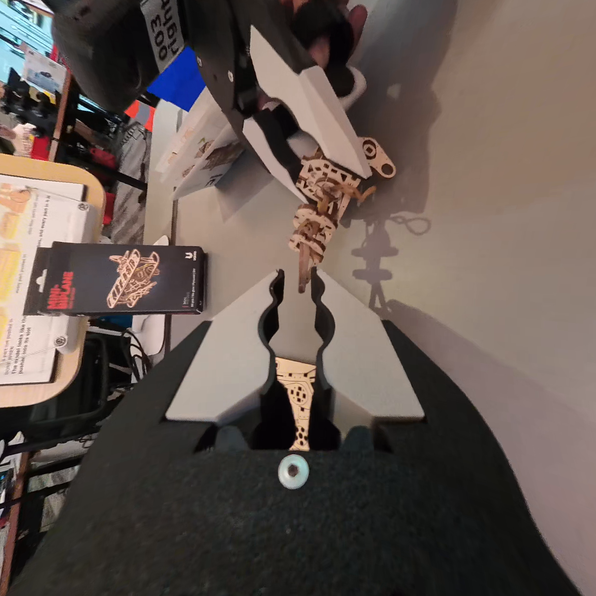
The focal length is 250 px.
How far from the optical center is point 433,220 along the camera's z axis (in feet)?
0.552

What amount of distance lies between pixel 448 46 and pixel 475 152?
3.48 inches

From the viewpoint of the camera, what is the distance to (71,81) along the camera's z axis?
6.496ft

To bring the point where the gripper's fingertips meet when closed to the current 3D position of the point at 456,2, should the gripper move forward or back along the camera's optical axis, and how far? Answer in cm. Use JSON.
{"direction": "forward", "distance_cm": 2.3}

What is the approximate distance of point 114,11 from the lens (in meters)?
0.132

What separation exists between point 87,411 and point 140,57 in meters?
1.818

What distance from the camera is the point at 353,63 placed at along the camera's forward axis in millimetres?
232

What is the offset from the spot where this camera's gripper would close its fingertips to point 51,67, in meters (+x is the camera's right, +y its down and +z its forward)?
(-1.959, -1.823, 1.838)

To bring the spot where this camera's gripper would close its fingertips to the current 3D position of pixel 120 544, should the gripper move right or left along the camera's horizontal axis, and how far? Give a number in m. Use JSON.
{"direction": "left", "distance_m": 0.029}

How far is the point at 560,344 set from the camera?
0.400 feet

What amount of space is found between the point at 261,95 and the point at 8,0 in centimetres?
741.1

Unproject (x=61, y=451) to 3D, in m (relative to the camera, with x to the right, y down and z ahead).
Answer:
(-1.814, 1.182, 1.921)

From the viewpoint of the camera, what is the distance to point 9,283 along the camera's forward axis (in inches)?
12.84

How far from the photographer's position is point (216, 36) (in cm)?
15.8

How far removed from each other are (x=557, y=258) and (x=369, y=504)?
0.508 feet

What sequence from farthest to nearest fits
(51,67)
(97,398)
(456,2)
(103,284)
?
1. (51,67)
2. (97,398)
3. (103,284)
4. (456,2)

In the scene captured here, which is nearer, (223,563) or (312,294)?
(223,563)

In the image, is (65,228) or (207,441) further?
(65,228)

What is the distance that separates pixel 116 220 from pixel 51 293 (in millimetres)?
4237

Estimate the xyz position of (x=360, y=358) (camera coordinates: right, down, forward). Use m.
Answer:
(0.020, 0.019, 0.081)

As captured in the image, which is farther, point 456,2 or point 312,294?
point 456,2

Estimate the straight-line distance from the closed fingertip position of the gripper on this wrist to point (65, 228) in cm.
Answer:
39.9

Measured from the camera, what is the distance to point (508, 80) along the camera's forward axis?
0.150m

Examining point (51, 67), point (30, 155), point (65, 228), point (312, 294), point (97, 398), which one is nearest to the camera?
point (312, 294)

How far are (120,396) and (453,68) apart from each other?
2388mm

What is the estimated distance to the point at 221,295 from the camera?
1.087 ft

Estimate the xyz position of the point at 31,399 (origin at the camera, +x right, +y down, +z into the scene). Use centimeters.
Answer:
(-33.2, 12.7, 31.1)
